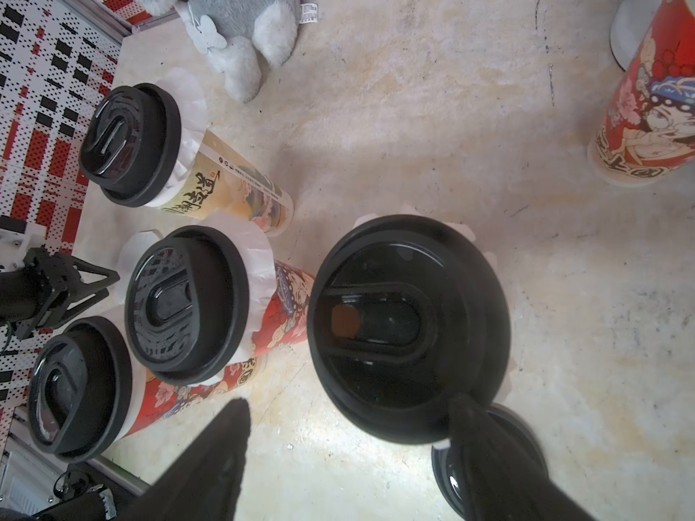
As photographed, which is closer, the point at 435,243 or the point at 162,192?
the point at 435,243

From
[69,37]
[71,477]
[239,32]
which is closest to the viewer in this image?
[239,32]

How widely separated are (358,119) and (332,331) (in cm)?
29.9

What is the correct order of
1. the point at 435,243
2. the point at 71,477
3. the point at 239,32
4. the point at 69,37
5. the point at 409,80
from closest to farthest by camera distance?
1. the point at 435,243
2. the point at 409,80
3. the point at 239,32
4. the point at 71,477
5. the point at 69,37

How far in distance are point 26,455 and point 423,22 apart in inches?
34.22

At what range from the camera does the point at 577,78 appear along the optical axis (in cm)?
27.5

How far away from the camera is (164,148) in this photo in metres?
0.204

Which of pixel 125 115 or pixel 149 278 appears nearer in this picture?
pixel 149 278

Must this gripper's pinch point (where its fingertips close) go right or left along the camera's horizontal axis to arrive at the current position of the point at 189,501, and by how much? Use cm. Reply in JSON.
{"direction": "left", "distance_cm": 3.6}

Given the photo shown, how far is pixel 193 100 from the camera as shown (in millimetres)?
218

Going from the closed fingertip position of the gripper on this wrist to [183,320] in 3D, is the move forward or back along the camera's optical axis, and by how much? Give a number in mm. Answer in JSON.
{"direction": "forward", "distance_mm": 66}

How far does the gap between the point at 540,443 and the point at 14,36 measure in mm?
935

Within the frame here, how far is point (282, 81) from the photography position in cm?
41.3

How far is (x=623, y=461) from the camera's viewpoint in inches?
8.80

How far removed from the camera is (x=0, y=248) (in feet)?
1.202

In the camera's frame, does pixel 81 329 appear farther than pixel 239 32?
No

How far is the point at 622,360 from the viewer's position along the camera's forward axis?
0.762 ft

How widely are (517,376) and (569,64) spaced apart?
0.280 metres

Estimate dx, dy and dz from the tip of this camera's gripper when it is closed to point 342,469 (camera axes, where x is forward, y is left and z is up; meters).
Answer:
(0.204, 0.006, -0.149)

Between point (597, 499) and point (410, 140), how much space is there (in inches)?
13.24

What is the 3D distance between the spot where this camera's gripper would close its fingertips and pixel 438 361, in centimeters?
3.9

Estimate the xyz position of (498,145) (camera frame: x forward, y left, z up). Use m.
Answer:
(0.292, -0.151, 0.108)

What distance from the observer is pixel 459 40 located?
0.324m

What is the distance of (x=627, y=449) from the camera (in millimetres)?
224

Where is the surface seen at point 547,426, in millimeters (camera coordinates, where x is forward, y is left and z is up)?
(243, -165, -128)

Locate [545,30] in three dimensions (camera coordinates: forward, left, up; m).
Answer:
(0.292, -0.200, 0.217)

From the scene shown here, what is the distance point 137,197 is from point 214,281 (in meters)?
0.115
